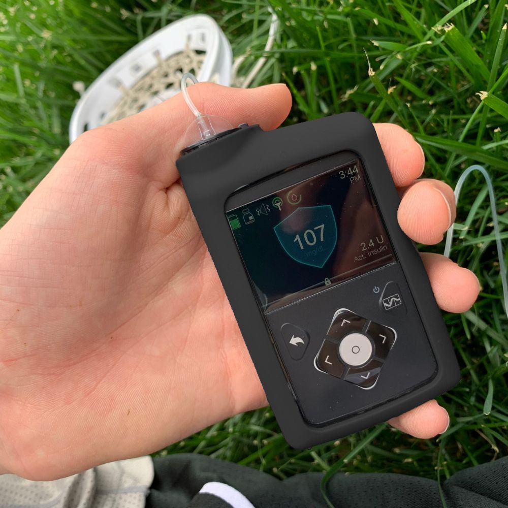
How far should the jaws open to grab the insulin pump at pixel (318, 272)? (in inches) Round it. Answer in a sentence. The width across the insulin pump at pixel (318, 272) works out to 2 inches.
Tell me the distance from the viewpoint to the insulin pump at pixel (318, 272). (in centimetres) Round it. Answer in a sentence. Seen from the camera, the insulin pump at pixel (318, 272) lies at a depth of 23 centimetres.
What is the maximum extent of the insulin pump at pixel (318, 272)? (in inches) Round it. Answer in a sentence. Physically, the insulin pump at pixel (318, 272) is about 4 inches in length.
